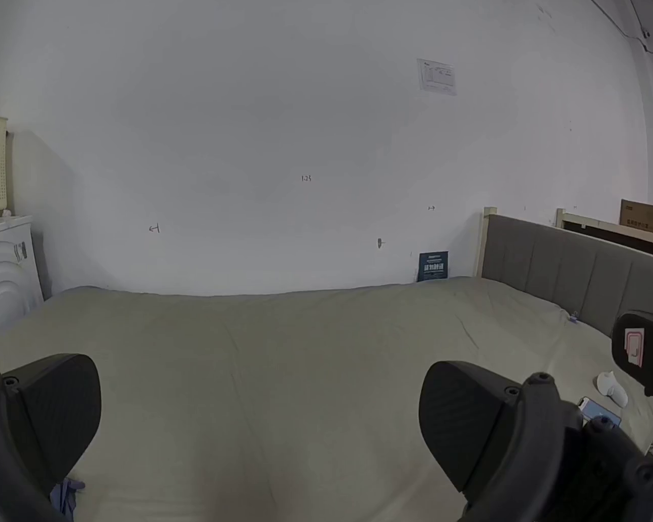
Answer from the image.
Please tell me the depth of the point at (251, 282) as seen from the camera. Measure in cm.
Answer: 118.3
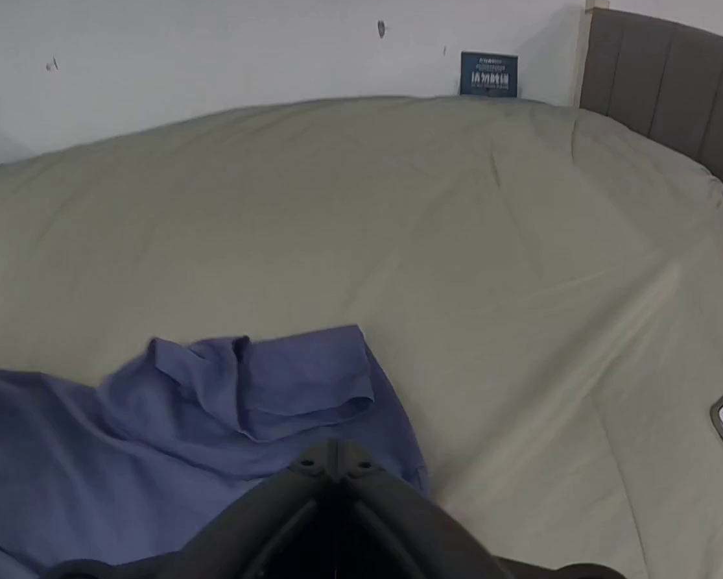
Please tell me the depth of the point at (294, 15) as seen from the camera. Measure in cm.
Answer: 74.9
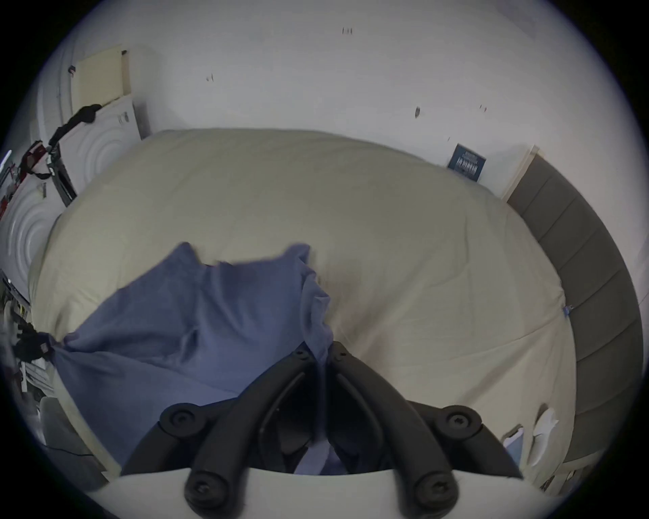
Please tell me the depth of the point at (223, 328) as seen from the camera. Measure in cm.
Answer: 19.0
